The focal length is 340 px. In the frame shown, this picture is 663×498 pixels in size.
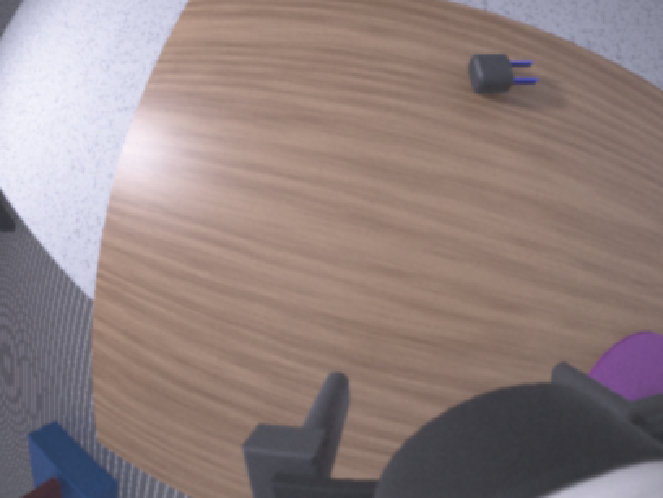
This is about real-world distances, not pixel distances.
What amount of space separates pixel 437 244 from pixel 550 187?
0.08 m

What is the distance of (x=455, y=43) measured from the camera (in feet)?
0.61

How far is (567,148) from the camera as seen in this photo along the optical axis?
172 millimetres

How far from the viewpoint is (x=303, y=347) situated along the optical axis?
20.1 cm

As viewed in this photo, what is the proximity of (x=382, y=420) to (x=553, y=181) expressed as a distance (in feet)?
0.60

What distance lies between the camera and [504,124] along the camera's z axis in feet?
0.59

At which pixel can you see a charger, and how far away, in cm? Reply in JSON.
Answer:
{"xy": [496, 74], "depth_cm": 16.1}

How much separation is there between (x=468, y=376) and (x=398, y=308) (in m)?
0.06

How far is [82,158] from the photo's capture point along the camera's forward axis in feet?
0.80

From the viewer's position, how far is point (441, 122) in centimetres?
18.7

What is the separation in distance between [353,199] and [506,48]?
0.482 feet

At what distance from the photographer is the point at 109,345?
23.1 centimetres

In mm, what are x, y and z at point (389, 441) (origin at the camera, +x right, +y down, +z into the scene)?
(32, 122, 191)

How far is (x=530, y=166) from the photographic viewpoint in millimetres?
177

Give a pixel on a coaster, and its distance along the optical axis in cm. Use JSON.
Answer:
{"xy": [641, 366], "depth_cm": 15.4}

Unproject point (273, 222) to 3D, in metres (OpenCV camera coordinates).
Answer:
(-0.035, -0.016, 0.205)
